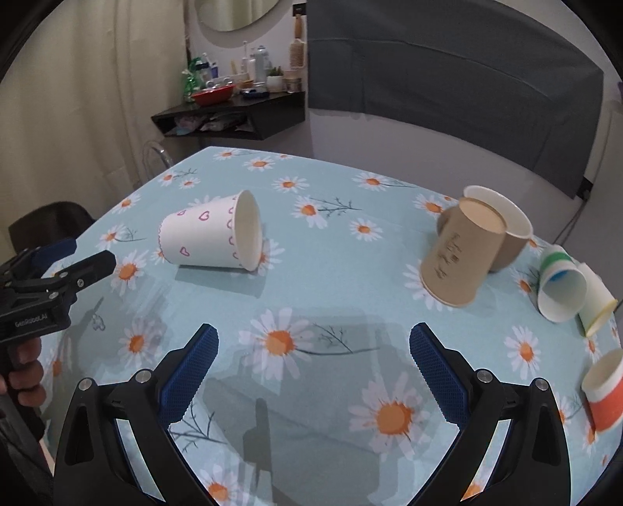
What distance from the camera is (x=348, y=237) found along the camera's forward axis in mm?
264

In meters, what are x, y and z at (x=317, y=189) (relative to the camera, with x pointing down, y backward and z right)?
(-0.101, -0.338, 0.010)

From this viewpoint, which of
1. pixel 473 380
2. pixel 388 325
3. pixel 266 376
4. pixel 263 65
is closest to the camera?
pixel 473 380

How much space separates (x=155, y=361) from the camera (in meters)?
0.156

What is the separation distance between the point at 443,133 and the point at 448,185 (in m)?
0.202

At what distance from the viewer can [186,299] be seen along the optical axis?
0.201m

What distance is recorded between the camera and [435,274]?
0.201 m

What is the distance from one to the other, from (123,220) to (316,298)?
0.332 m

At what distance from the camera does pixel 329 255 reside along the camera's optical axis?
0.800 feet

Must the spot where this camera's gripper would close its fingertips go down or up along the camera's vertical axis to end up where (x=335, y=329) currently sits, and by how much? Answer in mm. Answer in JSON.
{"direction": "down", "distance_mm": 20}

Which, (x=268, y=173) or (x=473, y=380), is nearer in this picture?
(x=473, y=380)

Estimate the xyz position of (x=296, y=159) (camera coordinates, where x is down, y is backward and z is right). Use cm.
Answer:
(-18.6, -41.9, -2.7)

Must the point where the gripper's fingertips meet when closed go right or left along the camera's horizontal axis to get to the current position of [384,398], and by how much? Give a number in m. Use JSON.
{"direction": "right", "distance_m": 0.052}

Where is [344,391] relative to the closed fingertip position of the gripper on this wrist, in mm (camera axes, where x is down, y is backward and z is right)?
(57, -21, 23)

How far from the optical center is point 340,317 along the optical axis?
194 millimetres

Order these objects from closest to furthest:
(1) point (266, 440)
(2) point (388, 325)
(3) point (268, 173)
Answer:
(1) point (266, 440), (2) point (388, 325), (3) point (268, 173)

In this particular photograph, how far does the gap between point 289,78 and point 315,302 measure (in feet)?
3.017

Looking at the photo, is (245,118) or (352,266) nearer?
(352,266)

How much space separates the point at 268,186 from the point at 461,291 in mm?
291

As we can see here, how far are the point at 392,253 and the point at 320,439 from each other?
0.192 metres

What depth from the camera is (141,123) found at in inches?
30.04

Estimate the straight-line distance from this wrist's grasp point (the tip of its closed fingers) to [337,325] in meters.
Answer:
0.065

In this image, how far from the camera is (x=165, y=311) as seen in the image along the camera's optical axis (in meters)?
0.190

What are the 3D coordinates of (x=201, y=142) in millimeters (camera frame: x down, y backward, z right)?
(-653, -1130, -613)

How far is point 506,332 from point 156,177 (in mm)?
605

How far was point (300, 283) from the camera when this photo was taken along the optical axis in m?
0.218

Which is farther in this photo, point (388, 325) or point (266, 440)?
point (388, 325)
